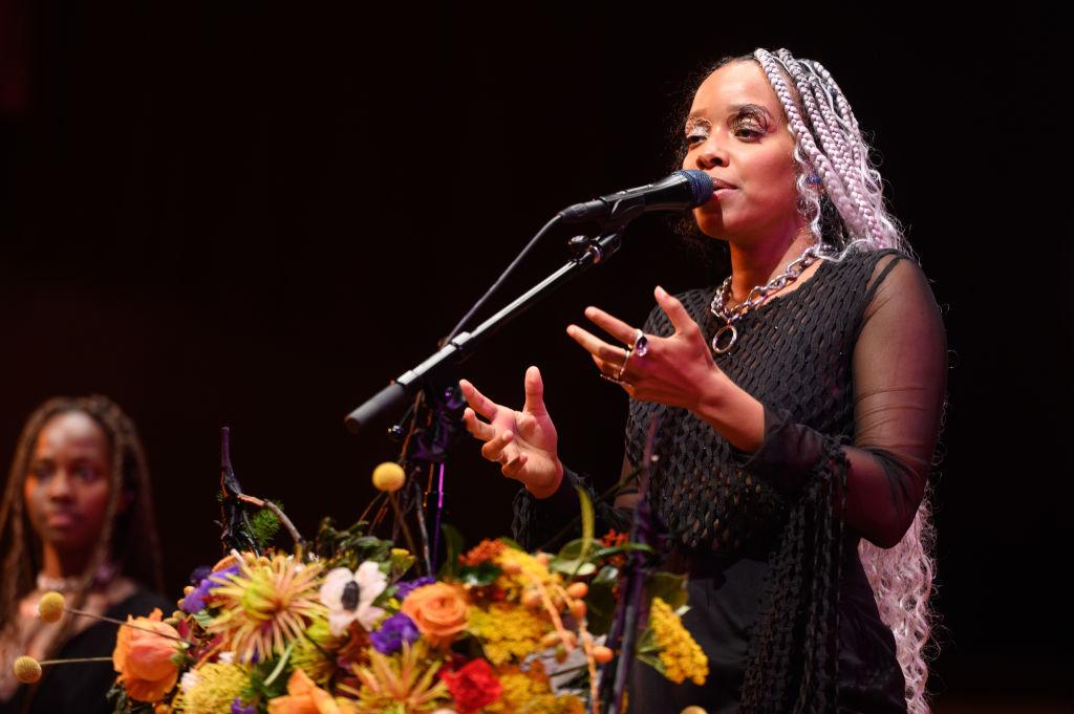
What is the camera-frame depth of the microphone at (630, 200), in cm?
525.7
